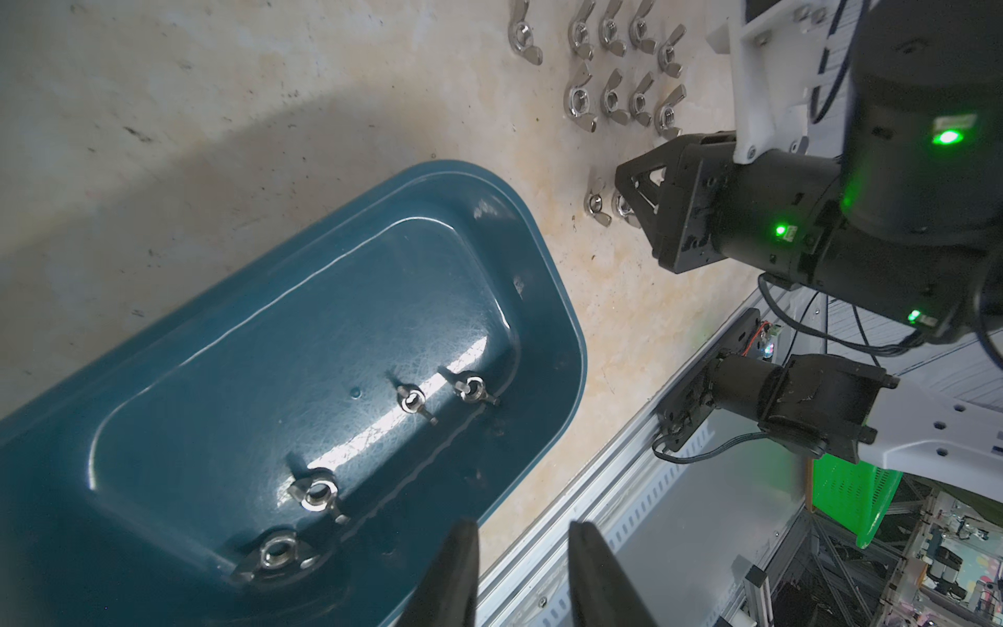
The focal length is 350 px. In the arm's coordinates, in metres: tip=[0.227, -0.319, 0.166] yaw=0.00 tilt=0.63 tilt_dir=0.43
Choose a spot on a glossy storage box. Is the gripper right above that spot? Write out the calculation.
Glossy storage box: pixel (154, 458)
Spot straight below the gripper: (379, 370)
Offset right in the picture ≈ -0.104 m
Offset up in the picture ≈ -0.022 m
Picture right, in the arm's axes = (cos(yaw), sin(yaw)) = (cos(0.00), sin(0.00)) = (1.000, 0.000)
Picture up, in the arm's axes = (-sin(yaw), cos(yaw)) = (0.000, 1.000)
Move = offset right * picture right + offset up * picture up = -0.104 * (1.000, 0.000) + (-0.022) * (0.000, 1.000) = (-0.104, -0.022) m
New position = tip + move = (0.227, -0.319) + (-0.104, -0.022) = (0.123, -0.341) m
Distance to move = sqrt((-0.104)^2 + (-0.022)^2) = 0.106 m
Lined up (within 0.02 m)? 0.106 >= 0.02, so no
